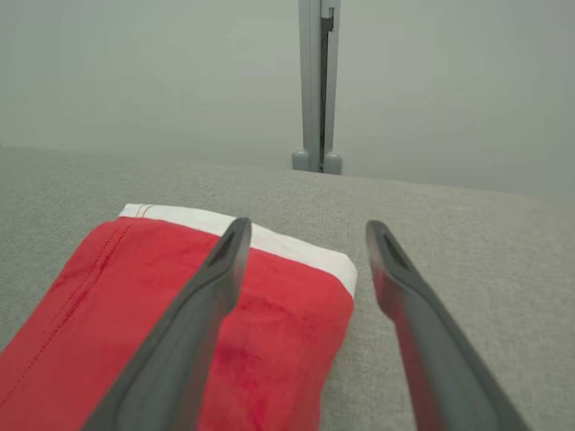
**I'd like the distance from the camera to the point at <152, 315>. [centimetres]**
about 16.7 cm

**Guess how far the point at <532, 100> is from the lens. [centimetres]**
about 43.8 cm

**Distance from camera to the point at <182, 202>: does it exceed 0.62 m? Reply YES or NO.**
NO

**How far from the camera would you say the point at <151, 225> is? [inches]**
about 7.7 in

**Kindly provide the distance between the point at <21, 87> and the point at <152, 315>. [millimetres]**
about 892 mm

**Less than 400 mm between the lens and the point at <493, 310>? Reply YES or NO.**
YES

